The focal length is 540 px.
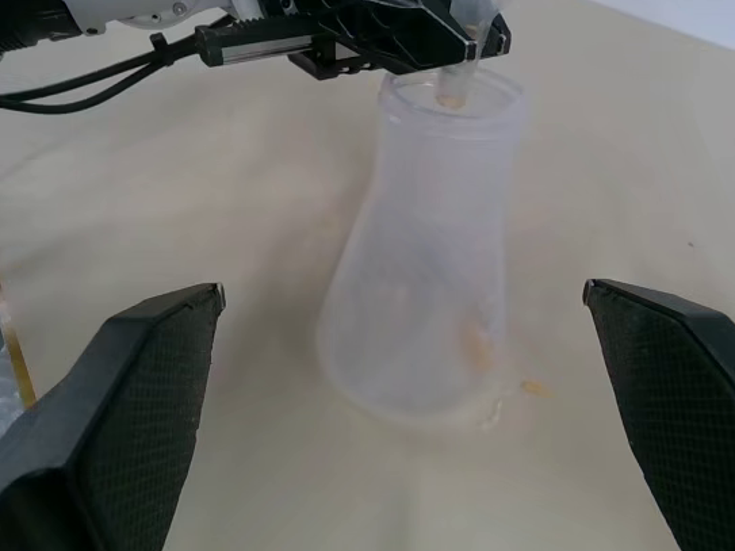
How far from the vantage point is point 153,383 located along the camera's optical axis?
0.071 meters

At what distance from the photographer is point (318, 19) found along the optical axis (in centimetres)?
18.1

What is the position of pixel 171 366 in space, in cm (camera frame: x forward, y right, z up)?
(7.7, -2.8, -1.3)

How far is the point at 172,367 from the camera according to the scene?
7.7cm

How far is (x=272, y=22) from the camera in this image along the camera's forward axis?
0.182 meters

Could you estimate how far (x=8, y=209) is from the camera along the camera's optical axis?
0.306 metres

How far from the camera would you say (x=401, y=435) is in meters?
0.218

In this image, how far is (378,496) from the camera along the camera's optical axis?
20.1 cm

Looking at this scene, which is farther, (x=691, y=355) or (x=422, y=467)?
(x=422, y=467)

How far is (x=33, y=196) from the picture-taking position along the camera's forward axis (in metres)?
0.314

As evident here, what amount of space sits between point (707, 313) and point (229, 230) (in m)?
0.261

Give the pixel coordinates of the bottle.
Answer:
(425, 280)

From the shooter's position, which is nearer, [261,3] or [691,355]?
[691,355]

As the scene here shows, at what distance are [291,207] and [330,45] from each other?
0.441 ft

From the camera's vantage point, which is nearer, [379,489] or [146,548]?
[146,548]

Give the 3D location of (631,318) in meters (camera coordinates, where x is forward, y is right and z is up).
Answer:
(0.085, 0.043, -0.007)

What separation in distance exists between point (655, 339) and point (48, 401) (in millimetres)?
80

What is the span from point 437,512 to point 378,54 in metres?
0.164
